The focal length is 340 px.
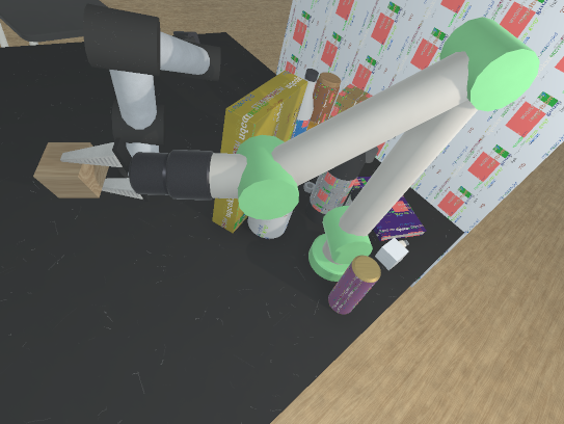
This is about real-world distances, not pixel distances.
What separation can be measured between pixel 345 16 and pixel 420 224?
2.996ft

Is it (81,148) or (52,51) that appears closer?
(81,148)

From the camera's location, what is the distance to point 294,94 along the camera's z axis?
1.971 ft

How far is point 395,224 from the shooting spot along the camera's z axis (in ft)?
2.689

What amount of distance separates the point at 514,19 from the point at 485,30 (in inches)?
28.69

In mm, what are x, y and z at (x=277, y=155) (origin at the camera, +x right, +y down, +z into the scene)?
(-5, -72, 429)

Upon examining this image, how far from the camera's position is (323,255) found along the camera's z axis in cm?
68.8

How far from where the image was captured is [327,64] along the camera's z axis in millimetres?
1431

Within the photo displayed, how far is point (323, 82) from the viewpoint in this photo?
95.5cm

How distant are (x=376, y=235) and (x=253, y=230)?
0.302 meters

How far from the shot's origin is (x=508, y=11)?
892mm

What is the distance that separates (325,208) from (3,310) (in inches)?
22.68

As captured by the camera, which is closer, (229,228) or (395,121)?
(395,121)

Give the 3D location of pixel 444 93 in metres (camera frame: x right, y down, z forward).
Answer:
(0.193, -0.141, 0.386)

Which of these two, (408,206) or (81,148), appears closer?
(81,148)

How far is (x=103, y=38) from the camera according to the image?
441 millimetres

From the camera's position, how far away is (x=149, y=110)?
59.4cm
